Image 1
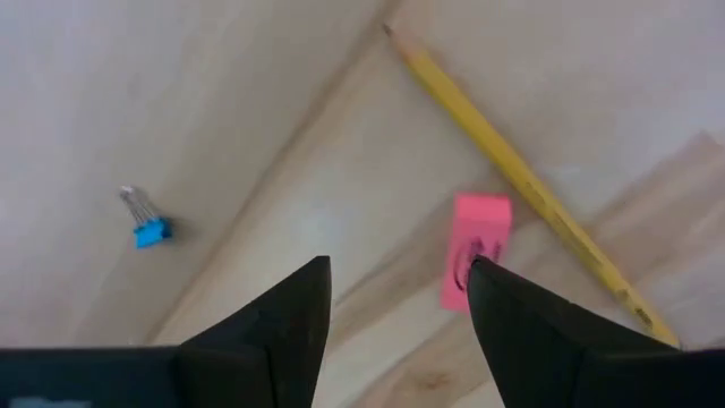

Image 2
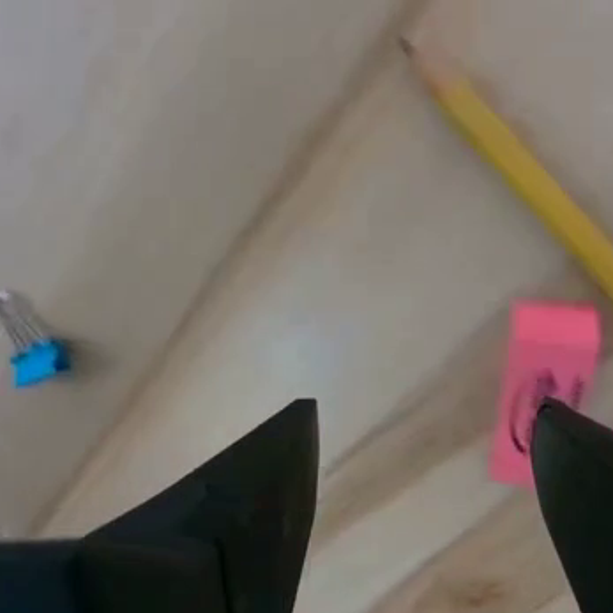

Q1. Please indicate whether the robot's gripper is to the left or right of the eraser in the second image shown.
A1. left

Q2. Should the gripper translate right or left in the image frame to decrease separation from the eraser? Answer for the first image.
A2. right

